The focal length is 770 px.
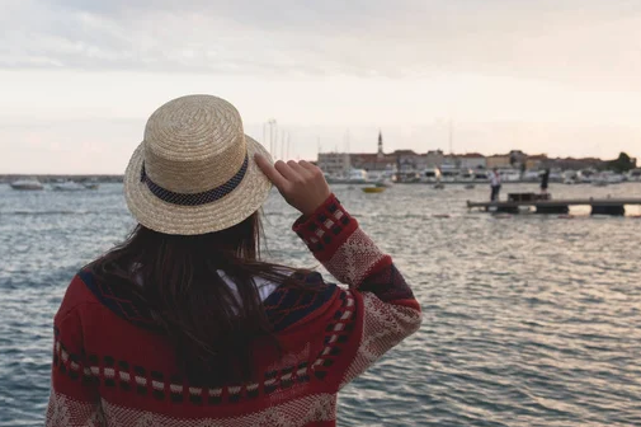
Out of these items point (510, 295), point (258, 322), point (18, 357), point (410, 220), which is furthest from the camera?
point (410, 220)

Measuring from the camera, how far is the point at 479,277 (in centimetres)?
2223

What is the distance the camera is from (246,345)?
1890mm

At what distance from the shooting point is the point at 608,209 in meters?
50.9

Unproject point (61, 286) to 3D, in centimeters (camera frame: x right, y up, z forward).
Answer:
(-735, -207, 2173)

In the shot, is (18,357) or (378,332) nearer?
(378,332)

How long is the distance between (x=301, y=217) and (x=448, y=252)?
2753 centimetres

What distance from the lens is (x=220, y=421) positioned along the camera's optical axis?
1.95 metres

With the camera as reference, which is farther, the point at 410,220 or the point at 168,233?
the point at 410,220

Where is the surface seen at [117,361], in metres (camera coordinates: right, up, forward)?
(-0.50, -0.37, 1.90)

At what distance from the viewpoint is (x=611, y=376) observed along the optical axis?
36.9 ft

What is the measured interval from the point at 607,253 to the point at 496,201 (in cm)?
2482

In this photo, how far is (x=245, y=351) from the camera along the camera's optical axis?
1.90 meters

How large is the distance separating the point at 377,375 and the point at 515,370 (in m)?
2.10

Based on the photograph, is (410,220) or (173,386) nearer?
(173,386)

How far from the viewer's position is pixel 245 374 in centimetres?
193

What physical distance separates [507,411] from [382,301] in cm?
837

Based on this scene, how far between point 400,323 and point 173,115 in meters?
0.82

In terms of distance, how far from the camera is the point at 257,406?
6.47 feet

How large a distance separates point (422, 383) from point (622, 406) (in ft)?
8.84

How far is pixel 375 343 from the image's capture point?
208 cm

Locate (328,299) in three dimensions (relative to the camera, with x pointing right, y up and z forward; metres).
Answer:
(0.02, -0.22, 1.95)

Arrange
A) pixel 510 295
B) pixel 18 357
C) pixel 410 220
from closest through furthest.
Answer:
pixel 18 357 → pixel 510 295 → pixel 410 220
